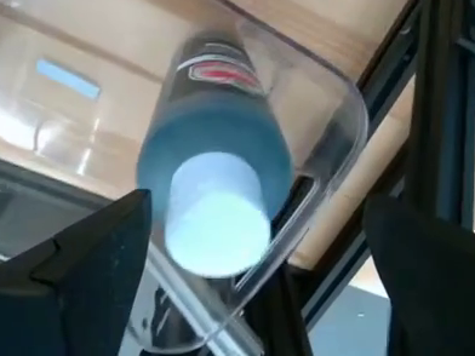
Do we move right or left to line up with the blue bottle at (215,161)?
left
